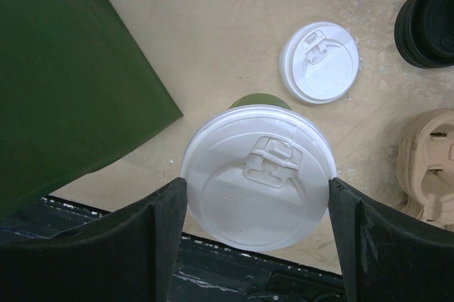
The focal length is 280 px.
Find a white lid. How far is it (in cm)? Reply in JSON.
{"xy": [319, 56], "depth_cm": 29.9}
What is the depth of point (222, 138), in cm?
13.8
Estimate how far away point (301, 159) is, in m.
0.139
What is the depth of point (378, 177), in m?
0.363
